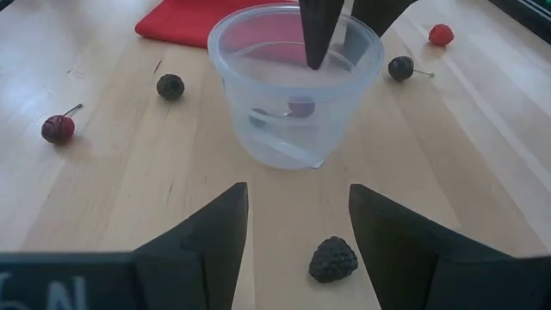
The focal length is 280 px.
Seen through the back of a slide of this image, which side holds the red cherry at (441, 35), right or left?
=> Left
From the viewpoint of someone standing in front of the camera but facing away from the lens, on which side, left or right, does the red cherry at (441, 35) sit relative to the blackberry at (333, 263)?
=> Right
